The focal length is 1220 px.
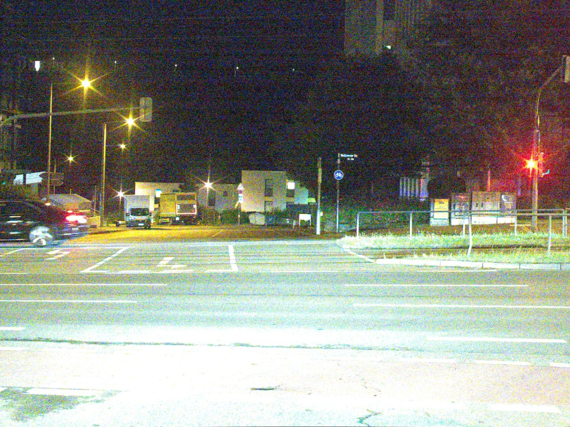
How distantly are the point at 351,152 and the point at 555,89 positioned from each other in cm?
1096

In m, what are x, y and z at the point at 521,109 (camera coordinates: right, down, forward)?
(10.12, -4.43, 52.09)

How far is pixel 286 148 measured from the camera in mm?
78295

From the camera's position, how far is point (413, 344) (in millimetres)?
13073

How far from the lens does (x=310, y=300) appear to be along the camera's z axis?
1790 centimetres

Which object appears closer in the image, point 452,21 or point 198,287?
point 198,287

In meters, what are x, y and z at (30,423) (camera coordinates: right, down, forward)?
(-1.71, 1.41, 8.24)

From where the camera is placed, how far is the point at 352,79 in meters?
58.9

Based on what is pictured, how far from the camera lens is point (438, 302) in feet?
58.3

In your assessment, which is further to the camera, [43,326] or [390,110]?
[390,110]

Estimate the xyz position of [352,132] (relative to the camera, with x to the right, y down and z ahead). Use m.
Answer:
(3.20, -3.79, 57.84)

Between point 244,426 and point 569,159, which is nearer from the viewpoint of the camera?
point 244,426

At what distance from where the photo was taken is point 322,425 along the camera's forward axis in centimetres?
836

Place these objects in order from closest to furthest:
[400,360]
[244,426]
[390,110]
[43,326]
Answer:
[244,426], [400,360], [43,326], [390,110]

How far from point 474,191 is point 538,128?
10165 mm

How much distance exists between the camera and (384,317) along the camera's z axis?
51.4 feet

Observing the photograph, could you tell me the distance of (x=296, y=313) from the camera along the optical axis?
52.6 feet

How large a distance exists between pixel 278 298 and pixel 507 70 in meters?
37.2

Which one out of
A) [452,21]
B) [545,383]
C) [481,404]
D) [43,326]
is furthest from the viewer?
[452,21]

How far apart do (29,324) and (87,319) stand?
876mm

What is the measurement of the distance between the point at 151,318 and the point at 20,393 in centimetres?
583

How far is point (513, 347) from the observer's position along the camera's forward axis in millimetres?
13072

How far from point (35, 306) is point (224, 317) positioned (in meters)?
2.82
